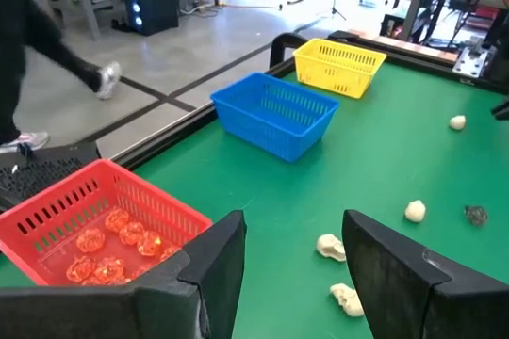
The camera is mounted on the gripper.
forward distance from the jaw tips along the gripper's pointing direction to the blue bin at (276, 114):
41.0 cm
